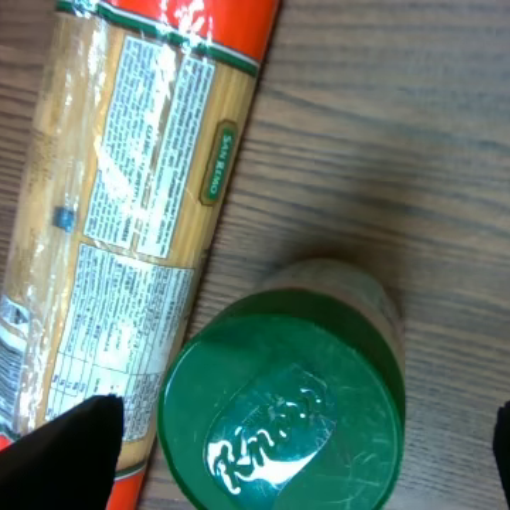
| TCP advance needed to reach the barcode at (x=7, y=349) | 9 cm |
| the barcode at (x=7, y=349) horizontal offset from tool tip | 13 cm to the left |
